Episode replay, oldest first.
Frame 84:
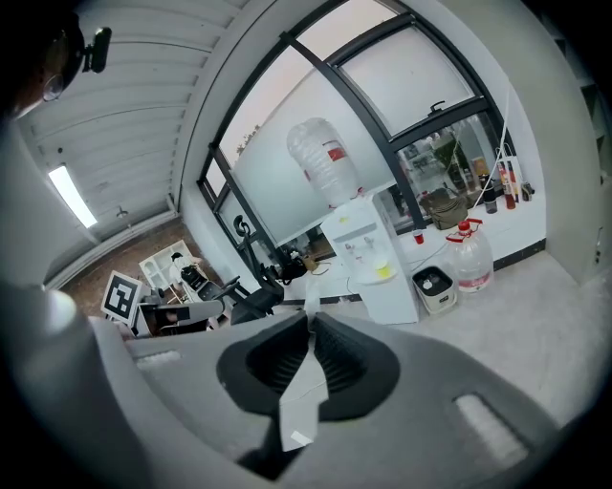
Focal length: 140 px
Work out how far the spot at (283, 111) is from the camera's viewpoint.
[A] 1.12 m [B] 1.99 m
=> [A] 1.12 m
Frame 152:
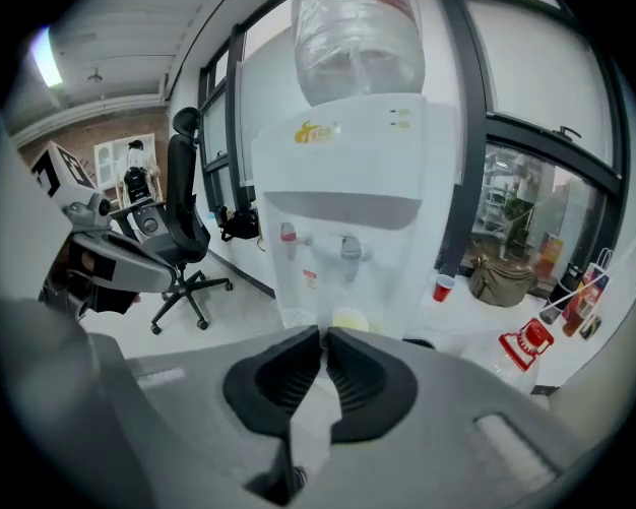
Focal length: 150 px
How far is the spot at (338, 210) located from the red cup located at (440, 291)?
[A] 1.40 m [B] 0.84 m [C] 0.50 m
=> [C] 0.50 m
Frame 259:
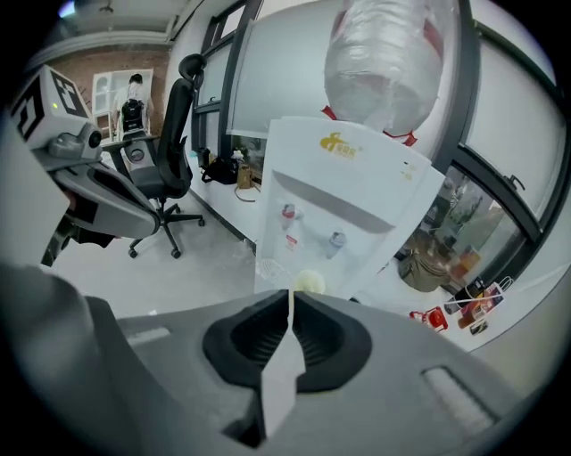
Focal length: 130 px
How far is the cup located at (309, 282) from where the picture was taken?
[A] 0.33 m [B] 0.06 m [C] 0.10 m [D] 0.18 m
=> [A] 0.33 m
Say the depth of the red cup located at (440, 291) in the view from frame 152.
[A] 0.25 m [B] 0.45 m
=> [B] 0.45 m
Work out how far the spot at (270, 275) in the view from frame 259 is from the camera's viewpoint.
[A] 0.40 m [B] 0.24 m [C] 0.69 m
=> [A] 0.40 m
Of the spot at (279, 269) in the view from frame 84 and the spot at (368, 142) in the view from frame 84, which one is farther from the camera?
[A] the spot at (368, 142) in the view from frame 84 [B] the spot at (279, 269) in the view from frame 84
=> [B] the spot at (279, 269) in the view from frame 84
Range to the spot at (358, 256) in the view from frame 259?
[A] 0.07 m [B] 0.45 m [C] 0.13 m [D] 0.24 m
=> [D] 0.24 m
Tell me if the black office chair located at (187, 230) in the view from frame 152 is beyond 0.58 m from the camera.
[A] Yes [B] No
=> [A] Yes
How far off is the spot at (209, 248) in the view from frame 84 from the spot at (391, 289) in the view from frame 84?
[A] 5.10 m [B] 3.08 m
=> [B] 3.08 m
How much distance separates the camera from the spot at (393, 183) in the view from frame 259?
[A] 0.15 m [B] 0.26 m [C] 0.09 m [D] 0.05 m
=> [A] 0.15 m
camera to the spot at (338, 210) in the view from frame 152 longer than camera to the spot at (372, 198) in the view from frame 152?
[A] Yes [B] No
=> [A] Yes
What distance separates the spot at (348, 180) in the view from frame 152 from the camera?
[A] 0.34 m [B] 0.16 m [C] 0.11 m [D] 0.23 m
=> [B] 0.16 m
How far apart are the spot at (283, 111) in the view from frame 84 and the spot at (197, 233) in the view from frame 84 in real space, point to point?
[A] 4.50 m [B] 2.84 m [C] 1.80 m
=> [B] 2.84 m
